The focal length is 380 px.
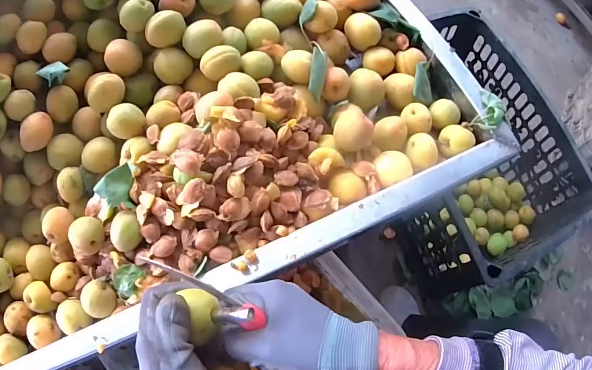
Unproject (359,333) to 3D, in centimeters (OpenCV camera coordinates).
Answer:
(4.6, 10.2, 25.2)

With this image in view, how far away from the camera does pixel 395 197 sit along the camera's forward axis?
348mm

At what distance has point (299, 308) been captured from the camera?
10.15 inches

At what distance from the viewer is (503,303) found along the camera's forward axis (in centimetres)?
76.1

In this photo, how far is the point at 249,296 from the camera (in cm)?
27.1

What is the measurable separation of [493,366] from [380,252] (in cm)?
58.7

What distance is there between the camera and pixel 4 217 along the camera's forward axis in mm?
398

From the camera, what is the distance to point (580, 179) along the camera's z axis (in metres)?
0.599

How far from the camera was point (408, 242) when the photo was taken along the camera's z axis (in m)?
0.795

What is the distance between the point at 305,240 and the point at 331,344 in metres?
0.111

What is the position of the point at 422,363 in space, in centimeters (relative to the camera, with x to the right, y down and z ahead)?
(9.2, 12.2, 23.8)

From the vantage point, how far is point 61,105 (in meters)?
0.361

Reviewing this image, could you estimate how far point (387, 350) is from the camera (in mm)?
244

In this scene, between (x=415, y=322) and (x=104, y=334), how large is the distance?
59.3 centimetres

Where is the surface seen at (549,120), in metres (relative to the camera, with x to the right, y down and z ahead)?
(0.497, -0.145, 0.627)
